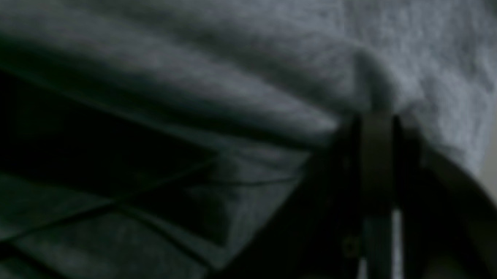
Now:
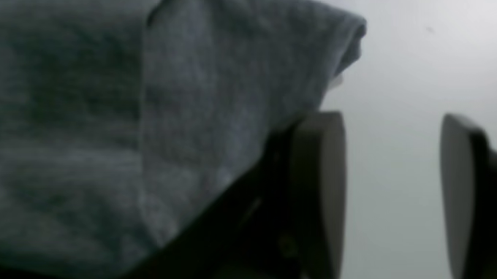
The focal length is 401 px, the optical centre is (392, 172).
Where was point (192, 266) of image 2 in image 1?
on the gripper
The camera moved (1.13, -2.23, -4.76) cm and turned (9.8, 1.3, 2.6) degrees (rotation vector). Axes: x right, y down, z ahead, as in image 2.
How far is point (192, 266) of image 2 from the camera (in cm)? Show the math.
Match in image 1: it moves with the camera, so can't triangulate
Depth by eye ≈ 6.5 cm
